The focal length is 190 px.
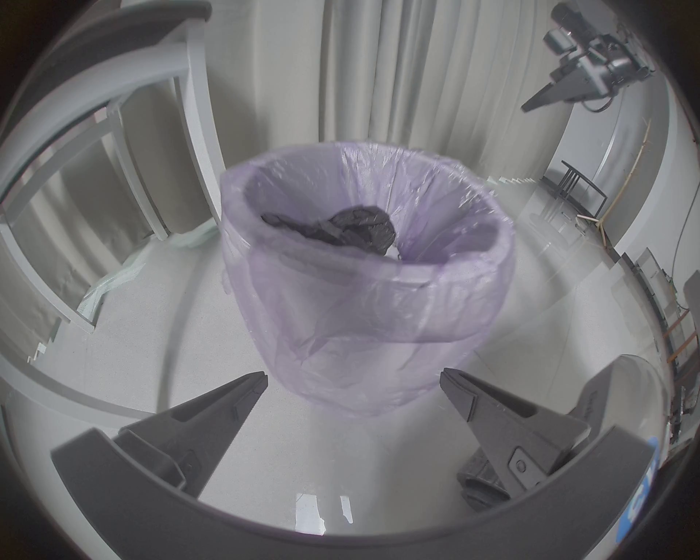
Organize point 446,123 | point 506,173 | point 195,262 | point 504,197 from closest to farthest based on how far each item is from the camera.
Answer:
point 195,262, point 446,123, point 504,197, point 506,173

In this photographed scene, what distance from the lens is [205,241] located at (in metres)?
0.420

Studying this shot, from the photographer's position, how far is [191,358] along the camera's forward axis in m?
0.250

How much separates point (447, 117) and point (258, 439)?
984 mm

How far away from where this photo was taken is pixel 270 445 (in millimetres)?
195

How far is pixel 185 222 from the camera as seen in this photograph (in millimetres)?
380

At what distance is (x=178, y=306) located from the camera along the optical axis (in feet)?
0.988

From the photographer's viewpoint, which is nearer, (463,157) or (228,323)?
(228,323)

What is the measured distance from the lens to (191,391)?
0.718 feet

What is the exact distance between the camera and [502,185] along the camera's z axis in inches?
37.21

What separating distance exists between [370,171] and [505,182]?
148.8cm

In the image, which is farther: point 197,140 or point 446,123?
point 446,123

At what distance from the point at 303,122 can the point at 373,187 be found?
24.0 centimetres

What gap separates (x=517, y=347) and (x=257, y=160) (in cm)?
53.7

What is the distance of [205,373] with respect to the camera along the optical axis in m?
0.240

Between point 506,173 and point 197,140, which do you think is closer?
point 197,140

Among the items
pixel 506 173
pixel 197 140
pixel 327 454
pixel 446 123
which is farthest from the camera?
pixel 506 173

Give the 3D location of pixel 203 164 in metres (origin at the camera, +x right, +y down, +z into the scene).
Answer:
(-0.189, -0.151, 0.184)

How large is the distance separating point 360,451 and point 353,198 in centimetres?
34.2

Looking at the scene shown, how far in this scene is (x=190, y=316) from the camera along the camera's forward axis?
29.4 cm

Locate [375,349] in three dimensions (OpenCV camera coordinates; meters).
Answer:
(0.013, 0.035, 0.091)

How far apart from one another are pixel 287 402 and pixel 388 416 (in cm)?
14.7

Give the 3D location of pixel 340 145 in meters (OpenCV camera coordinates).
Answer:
(-0.010, -0.170, 0.207)
